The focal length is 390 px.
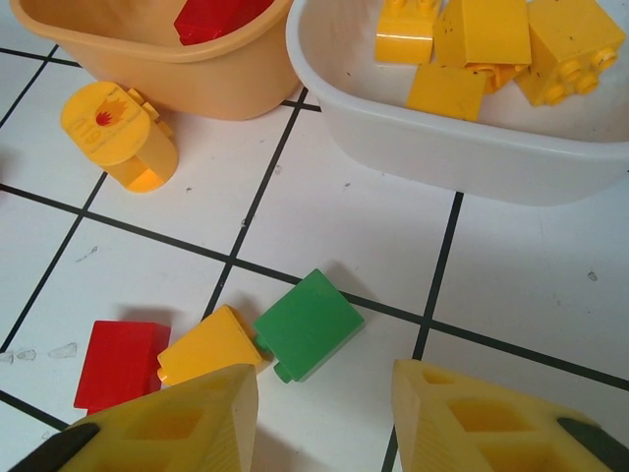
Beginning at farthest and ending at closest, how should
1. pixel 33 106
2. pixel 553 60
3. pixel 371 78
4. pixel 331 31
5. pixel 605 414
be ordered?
pixel 33 106 > pixel 371 78 > pixel 331 31 > pixel 553 60 > pixel 605 414

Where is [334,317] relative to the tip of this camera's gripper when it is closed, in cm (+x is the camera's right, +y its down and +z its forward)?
(0.7, -0.2, 7.2)

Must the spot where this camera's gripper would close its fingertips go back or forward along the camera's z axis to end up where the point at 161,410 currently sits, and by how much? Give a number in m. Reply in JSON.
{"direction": "back", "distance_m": 0.023}

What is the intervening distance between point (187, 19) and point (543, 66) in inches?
7.44

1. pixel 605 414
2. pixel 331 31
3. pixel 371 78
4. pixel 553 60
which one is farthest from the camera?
pixel 371 78

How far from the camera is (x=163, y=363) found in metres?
0.170

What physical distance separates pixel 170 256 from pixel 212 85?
0.295 ft

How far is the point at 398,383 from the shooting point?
8.6 cm

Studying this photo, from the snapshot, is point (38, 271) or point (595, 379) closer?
point (595, 379)

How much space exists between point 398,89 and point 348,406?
16.7 cm

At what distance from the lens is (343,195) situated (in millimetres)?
202

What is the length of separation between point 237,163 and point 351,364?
0.409ft

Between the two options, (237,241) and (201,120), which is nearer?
(237,241)

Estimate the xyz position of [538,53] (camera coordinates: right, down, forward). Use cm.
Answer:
(10.6, -8.8, 18.1)

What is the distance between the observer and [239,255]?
0.199m

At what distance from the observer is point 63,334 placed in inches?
7.80

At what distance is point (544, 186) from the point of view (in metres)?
0.157

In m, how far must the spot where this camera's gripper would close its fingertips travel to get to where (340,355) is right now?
0.083

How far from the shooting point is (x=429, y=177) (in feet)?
0.602

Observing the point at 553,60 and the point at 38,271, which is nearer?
the point at 553,60

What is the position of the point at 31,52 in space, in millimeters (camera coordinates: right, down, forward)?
(-209, -139, 285)

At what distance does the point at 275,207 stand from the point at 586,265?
0.148 meters

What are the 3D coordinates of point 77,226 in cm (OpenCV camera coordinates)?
(-13.6, -0.8, 22.2)

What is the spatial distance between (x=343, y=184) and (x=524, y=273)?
3.77 inches

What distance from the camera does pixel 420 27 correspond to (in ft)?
0.684

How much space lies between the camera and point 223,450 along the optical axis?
65 millimetres

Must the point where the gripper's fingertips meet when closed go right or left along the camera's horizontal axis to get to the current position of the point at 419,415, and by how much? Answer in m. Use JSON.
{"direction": "right", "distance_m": 0.017}
